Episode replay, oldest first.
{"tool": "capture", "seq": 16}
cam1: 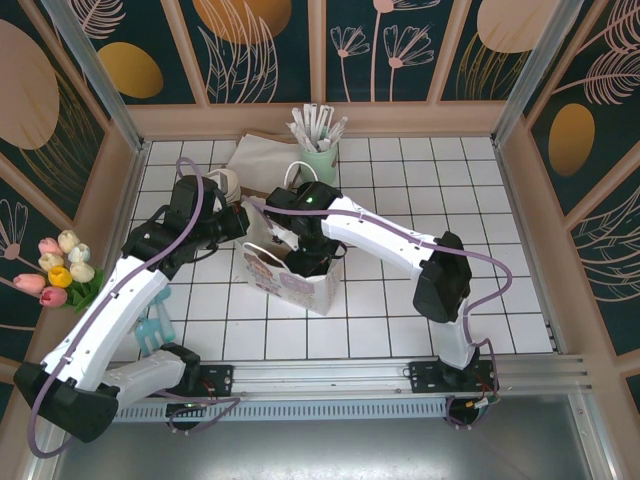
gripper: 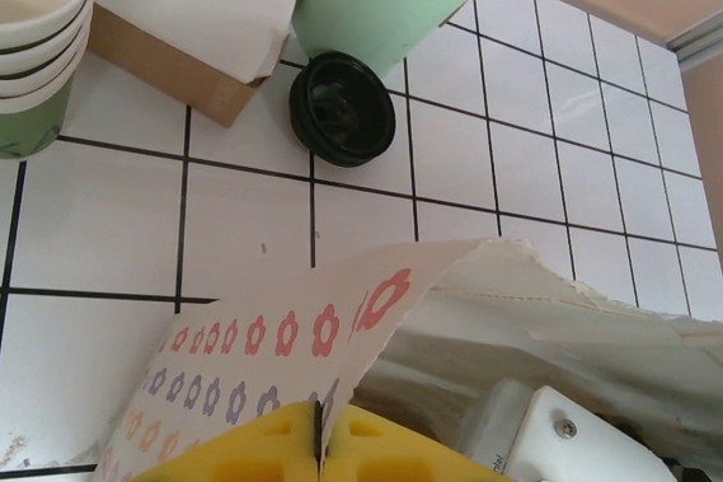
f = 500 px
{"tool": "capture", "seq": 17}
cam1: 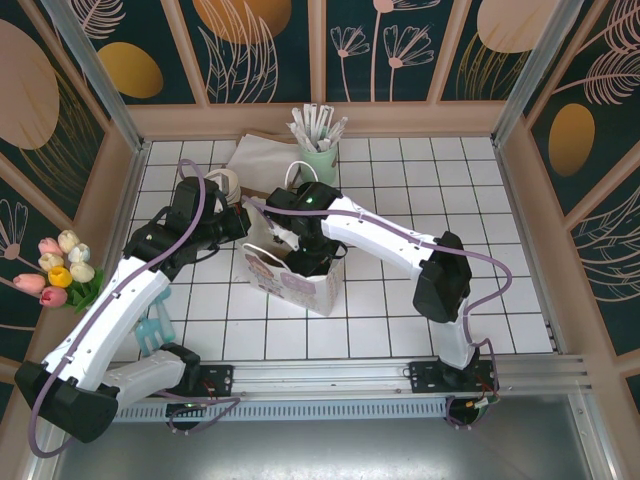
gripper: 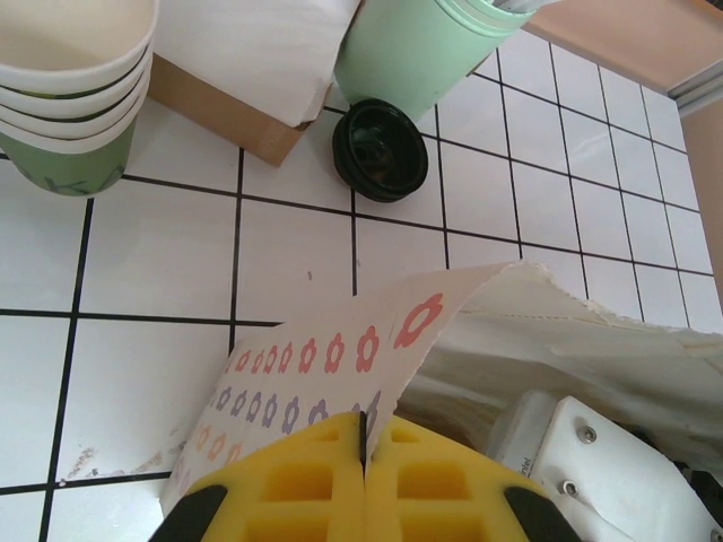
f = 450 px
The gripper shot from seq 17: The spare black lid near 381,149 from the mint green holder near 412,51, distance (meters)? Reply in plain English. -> Straight-line distance, the spare black lid near 381,149 to the mint green holder near 412,51: 0.087 m.
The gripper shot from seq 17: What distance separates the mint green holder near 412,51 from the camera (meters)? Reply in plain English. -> The mint green holder near 412,51 has a depth from the camera of 0.347 m.
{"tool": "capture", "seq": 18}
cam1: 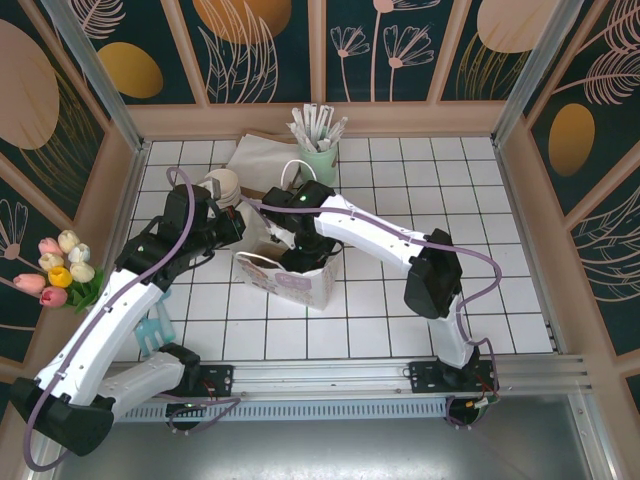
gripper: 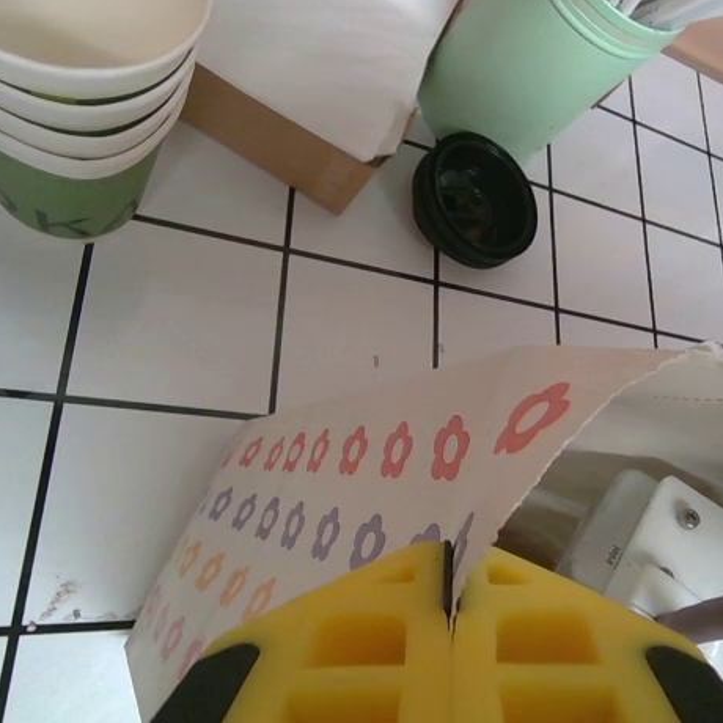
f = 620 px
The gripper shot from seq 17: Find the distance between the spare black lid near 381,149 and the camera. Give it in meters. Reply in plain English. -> Seen from the camera, the spare black lid near 381,149 lies at a depth of 0.406 m.
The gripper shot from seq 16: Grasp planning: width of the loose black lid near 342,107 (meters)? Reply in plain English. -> The span of the loose black lid near 342,107 from edge to edge is 0.089 m.
